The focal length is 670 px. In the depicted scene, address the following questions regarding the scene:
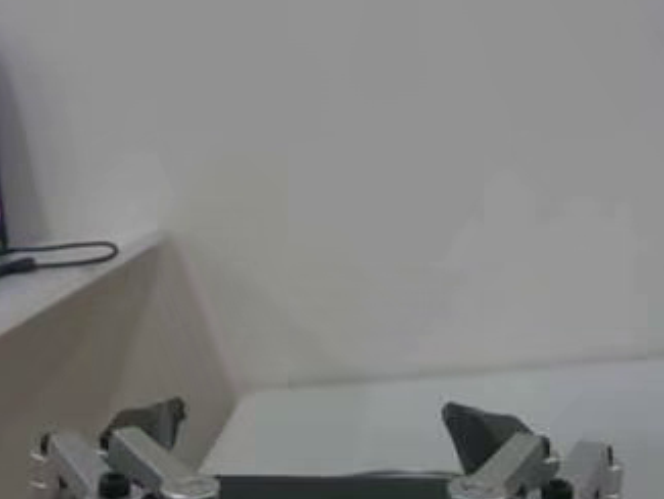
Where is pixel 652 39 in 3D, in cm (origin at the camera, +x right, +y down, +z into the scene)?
(30.5, -19.9, 65.5)

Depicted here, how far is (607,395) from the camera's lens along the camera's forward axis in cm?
63.8

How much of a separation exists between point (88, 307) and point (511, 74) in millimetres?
550

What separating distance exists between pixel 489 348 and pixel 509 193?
167 mm

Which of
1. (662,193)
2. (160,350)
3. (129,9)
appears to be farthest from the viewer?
(160,350)

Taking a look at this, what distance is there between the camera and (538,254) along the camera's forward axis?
0.707m

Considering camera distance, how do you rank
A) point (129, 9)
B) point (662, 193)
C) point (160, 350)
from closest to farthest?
point (662, 193)
point (129, 9)
point (160, 350)

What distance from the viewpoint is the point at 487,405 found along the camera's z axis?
653 mm

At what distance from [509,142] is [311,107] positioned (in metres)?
0.208

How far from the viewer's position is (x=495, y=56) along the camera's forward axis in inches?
26.79

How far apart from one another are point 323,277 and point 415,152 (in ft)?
0.552

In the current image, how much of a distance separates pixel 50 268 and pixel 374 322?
34.5cm

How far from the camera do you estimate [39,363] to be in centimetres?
83.1

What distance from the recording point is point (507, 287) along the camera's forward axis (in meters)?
0.718

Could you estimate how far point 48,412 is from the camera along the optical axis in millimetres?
842

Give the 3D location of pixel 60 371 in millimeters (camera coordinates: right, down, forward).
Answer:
(-343, 153, 828)

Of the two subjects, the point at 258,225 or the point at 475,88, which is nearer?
the point at 475,88

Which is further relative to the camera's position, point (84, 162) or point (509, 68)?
point (84, 162)

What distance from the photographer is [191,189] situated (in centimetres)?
75.8

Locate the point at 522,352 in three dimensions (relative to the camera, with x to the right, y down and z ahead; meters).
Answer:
(0.200, 0.109, 0.725)

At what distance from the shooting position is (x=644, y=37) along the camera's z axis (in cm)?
65.6

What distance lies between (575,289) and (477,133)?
7.44 inches
